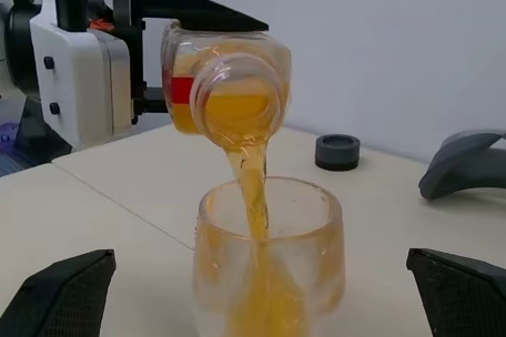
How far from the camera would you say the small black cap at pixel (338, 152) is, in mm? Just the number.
625
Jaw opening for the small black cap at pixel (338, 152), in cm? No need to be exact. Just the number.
6
